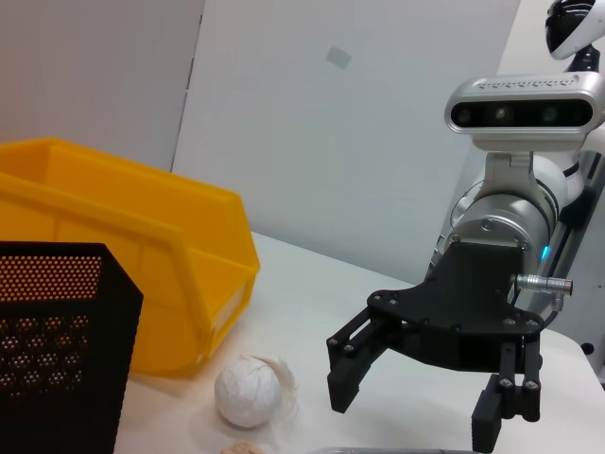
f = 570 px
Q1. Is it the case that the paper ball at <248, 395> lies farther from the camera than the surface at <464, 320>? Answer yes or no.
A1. yes

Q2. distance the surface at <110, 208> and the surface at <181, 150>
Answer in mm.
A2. 471

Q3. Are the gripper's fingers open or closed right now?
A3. The gripper's fingers are spread open.

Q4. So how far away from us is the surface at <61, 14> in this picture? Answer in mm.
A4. 525

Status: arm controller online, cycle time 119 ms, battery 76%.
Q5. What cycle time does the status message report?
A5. 119 ms

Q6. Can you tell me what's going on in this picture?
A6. A robot arm with a two-fingered gripper and a camera mounted on it hangs over a white table holding a yellow bin, a black perforated container and a crumpled white ball.

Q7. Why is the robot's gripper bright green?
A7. The gripper is actually black, not bright green.

